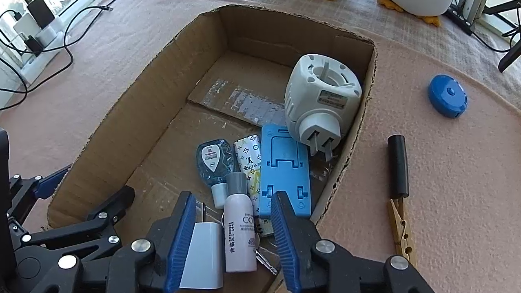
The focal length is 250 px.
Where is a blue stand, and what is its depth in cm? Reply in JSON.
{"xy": [284, 172], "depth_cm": 17.9}
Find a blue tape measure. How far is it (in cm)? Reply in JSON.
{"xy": [448, 96], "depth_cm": 18.4}
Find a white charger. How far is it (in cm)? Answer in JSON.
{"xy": [205, 252], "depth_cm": 15.1}
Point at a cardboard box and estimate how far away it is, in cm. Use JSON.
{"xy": [134, 95], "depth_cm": 20.0}
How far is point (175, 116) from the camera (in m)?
0.25
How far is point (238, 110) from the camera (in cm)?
22.8
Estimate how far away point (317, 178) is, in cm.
18.4
